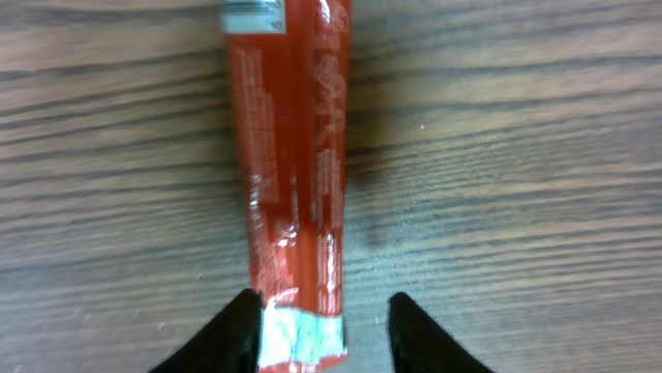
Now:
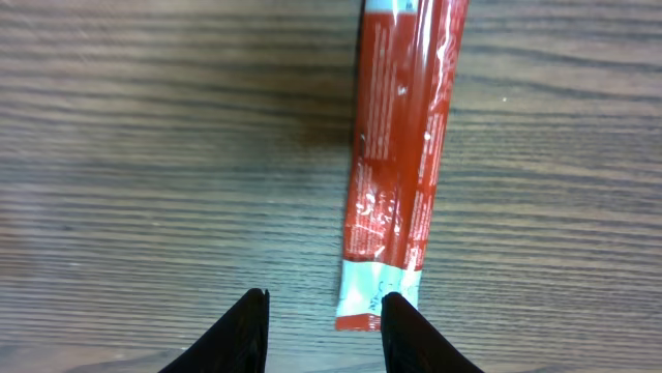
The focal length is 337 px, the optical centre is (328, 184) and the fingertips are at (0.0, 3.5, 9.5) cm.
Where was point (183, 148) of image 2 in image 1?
[87, 240]
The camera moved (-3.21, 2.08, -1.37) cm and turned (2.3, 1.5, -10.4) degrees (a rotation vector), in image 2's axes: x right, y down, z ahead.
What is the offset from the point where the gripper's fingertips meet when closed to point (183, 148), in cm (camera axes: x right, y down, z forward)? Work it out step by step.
Same point in image 1: (87, 240)
Lens distortion: small
With the camera's turn undone = (87, 240) rotated by (-2.3, -1.5, 10.4) degrees = (65, 209)
Shift in x = 65 − 183 = -118 px
Pixels from centre = 65 − 328 = -263 px
Depth = (focal length × move right − pixels from centre × move ahead) / shift = (337 × (-3.21) − (-263) × (-1.37)) / (-118) = (-1081.77 − 360.31) / (-118) = -1442.08 / (-118) = 12.2 cm
Right of the camera = (x − centre x) × depth / focal length = (183 − 328) × 12.2 / 337 = -5.2 cm
Down from the camera = (y − centre y) × depth / focal length = (148 − 184) × 12.2 / 337 = -1.3 cm
From the fingertips = (right, down, depth) − fingertips = (-5.2, -1.3, 12.2) − (0.0, 3.5, 9.5) = (-5.2, -4.8, 2.7) cm
Is that point where the fingertips would close? no
